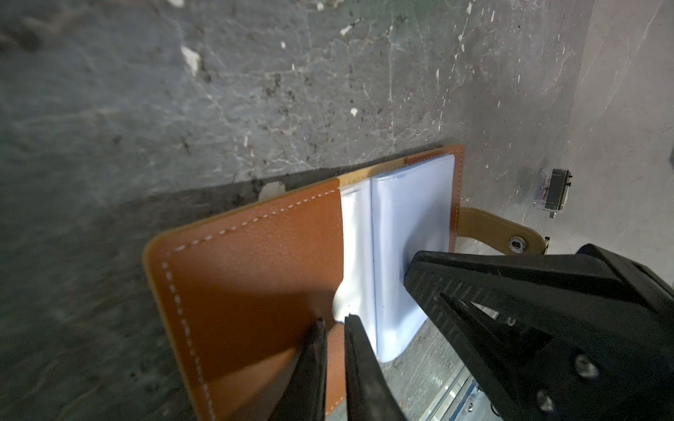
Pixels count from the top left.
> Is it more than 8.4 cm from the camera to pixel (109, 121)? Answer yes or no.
No
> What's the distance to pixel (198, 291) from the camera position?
About 6.1 cm
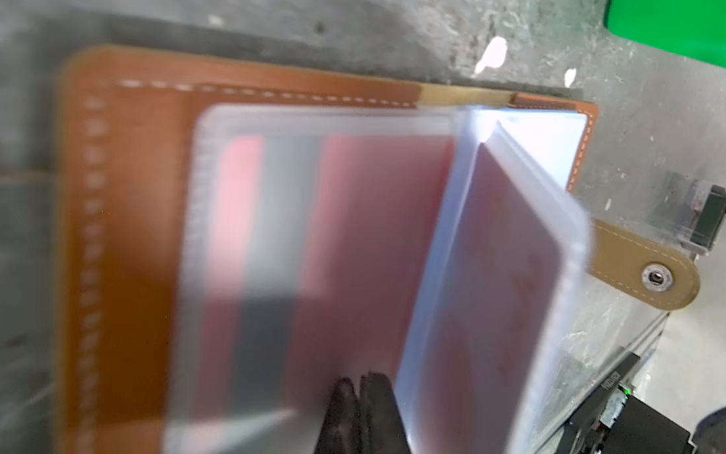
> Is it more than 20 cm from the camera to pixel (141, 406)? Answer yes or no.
No
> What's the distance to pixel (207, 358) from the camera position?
About 7.3 cm
